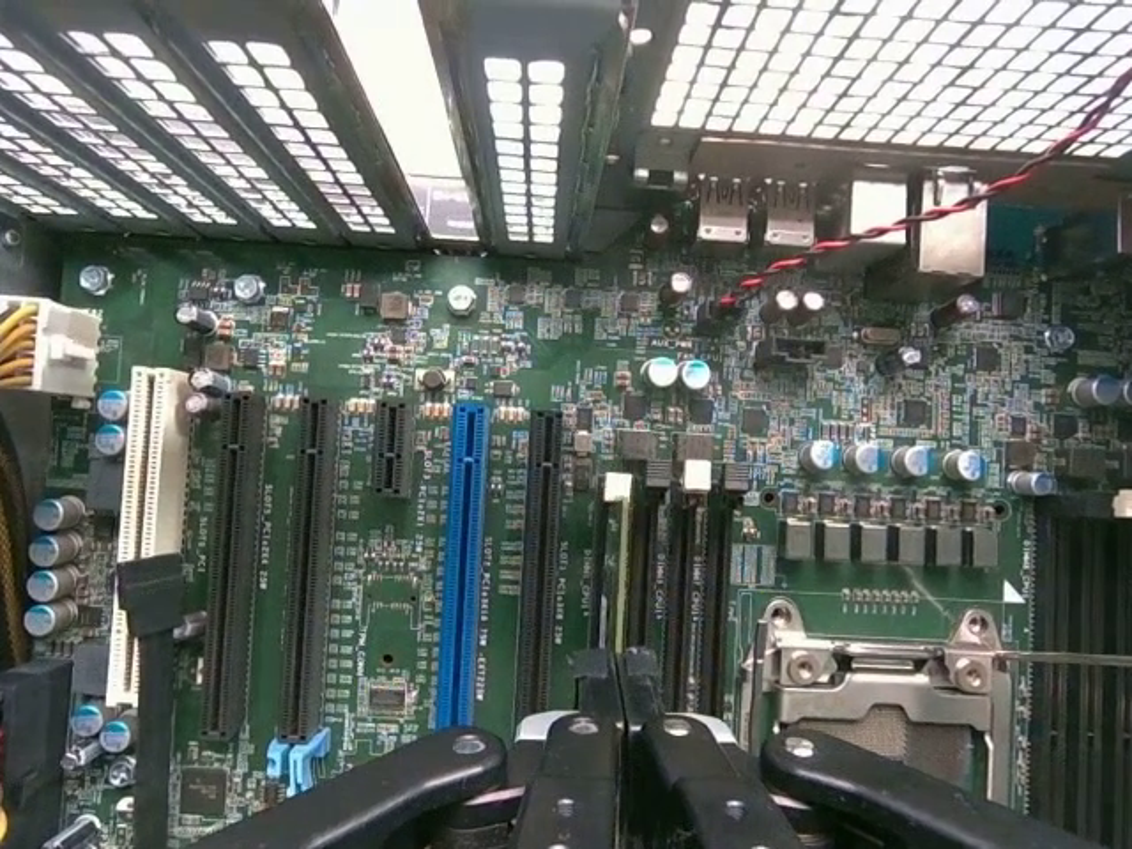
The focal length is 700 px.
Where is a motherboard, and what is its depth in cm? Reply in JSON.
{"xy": [430, 476], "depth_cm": 19.1}
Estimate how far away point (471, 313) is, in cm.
19.3
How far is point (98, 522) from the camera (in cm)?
18.7
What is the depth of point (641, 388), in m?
0.194
